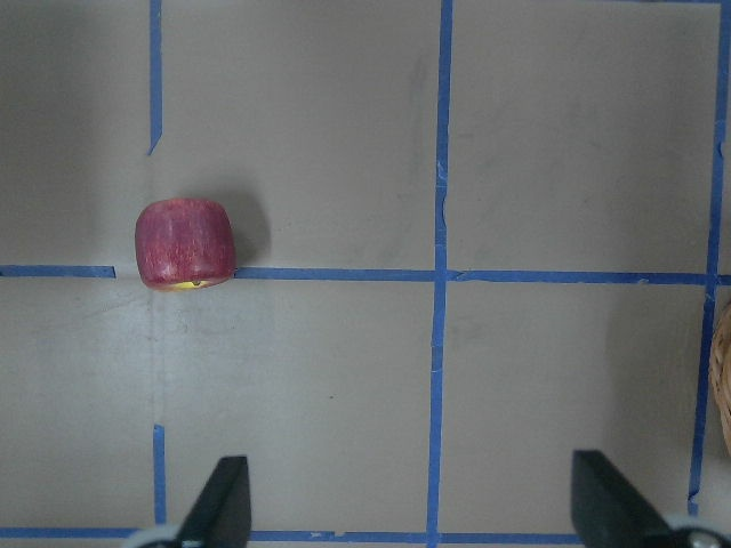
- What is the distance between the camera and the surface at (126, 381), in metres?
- Close to 0.468 metres.
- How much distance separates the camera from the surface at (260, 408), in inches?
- It's about 18.5 inches away.
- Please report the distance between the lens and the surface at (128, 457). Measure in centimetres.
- Maybe 47.4 centimetres.
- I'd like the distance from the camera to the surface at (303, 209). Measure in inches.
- Roughly 17.9 inches.
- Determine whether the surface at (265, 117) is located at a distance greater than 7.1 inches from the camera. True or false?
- True
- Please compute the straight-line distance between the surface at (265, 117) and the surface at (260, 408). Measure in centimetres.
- I get 25.3 centimetres.
